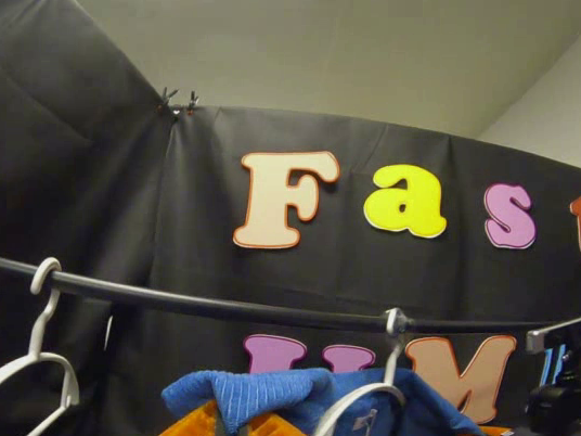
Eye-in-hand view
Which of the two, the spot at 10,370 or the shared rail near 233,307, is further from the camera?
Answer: the shared rail near 233,307
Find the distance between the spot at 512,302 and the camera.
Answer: approx. 745 millimeters
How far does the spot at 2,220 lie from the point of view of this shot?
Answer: approx. 426 millimeters
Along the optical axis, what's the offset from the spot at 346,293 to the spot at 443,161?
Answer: approx. 124 millimeters
